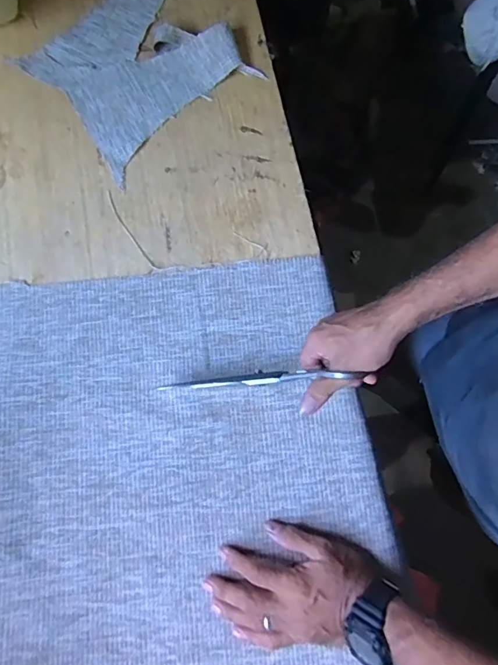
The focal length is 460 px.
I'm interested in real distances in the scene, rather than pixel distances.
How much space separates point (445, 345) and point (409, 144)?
3.600 feet

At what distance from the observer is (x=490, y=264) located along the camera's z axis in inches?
16.33

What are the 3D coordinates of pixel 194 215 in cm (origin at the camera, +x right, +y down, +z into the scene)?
(-7.3, -15.8, 59.0)

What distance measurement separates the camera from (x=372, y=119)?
1.450 m

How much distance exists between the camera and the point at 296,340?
58.1 centimetres

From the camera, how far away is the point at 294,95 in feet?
4.592

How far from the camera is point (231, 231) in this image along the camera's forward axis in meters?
0.589

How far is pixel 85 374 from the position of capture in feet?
1.879

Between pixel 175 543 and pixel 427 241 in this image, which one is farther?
pixel 427 241

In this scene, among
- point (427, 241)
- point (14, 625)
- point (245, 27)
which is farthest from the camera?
point (427, 241)

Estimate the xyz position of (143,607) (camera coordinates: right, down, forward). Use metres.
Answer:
(-0.118, 0.293, 0.560)

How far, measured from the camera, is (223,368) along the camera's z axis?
22.70 inches

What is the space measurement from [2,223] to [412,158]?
1290mm

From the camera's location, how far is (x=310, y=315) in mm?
583

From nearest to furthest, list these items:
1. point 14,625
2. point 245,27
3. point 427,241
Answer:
point 14,625 < point 245,27 < point 427,241

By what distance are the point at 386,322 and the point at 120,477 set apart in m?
0.352

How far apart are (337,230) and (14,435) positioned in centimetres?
108.1

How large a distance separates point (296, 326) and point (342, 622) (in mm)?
302

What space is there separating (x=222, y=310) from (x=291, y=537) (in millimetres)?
260

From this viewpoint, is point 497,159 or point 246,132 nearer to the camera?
point 246,132

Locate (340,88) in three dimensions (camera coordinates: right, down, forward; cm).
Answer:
(30.5, -81.2, 142.7)

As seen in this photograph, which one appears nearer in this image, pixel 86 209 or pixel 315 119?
pixel 86 209

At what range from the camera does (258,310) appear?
0.585m
